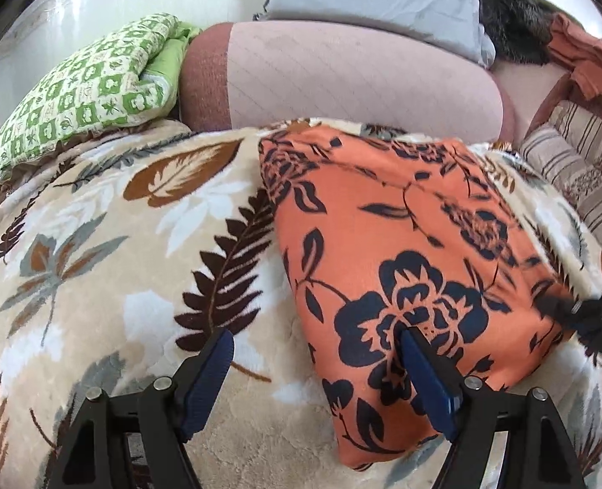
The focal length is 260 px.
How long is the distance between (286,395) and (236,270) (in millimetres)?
93

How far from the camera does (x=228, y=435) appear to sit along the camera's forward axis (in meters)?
0.10

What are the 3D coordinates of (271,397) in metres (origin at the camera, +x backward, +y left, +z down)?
(-0.120, 0.017, 0.082)

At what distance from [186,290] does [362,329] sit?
0.405 ft

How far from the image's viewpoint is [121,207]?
0.720 ft

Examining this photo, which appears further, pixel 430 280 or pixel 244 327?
pixel 244 327

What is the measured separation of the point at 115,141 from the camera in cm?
28.4

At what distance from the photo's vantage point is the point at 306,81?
0.36 meters

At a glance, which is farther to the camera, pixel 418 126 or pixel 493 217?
pixel 418 126

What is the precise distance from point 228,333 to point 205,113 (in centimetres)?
39.6

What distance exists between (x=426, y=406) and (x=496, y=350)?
0.06 metres

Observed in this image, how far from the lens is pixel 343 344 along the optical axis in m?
0.10

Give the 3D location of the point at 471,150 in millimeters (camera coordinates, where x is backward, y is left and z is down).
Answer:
(-392, -324, -189)

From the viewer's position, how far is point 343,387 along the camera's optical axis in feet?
0.30

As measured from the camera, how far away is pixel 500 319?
0.10 m

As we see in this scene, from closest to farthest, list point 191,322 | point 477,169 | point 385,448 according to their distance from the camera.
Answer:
point 385,448 < point 191,322 < point 477,169

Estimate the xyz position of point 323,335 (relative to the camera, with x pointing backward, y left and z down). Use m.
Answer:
(-0.104, -0.009, 0.039)

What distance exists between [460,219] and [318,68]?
35.1cm

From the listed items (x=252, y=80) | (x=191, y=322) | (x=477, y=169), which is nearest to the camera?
(x=191, y=322)

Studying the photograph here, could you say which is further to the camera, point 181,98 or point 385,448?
point 181,98

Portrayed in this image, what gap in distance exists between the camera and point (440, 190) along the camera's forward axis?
195mm

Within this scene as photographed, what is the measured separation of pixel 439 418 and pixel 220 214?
0.21 m

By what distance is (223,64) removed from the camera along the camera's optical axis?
331 mm
